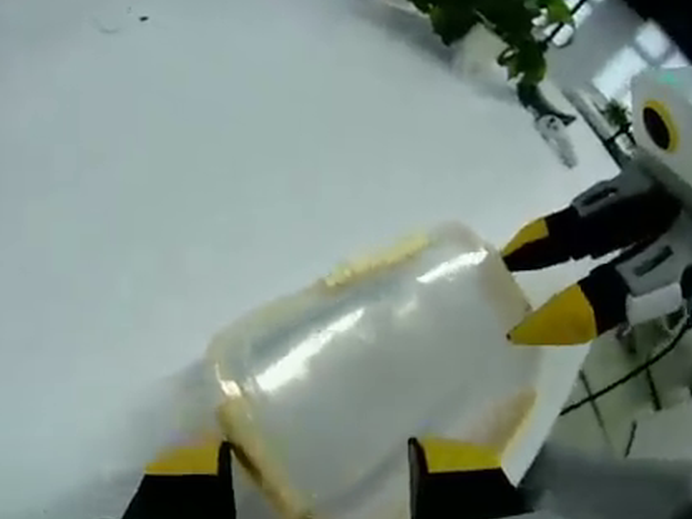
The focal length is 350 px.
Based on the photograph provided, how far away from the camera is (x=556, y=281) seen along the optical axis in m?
0.389

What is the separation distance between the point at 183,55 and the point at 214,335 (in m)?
0.279

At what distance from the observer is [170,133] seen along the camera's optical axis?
0.752 feet

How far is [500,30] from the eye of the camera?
0.524m

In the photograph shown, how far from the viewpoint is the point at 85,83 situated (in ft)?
0.699

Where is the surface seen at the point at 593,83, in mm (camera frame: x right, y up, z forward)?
(3377, 2416, 3452)

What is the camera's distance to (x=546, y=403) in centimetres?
28.2

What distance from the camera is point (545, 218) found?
201 millimetres

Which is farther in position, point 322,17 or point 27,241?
point 322,17

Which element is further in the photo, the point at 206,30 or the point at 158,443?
the point at 206,30

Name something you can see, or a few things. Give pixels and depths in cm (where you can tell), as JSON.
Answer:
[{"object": "clear container", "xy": [367, 375]}, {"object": "white worktop", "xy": [83, 196], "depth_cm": 17.6}]

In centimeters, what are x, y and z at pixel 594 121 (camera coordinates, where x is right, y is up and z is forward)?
(242.8, 136.0, 259.7)

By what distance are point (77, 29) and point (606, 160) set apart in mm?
1665

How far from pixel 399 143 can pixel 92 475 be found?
0.375 meters

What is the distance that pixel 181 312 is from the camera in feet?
0.582

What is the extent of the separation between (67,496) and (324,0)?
72.4 cm

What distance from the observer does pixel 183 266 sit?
7.49 inches

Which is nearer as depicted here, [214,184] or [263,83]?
[214,184]
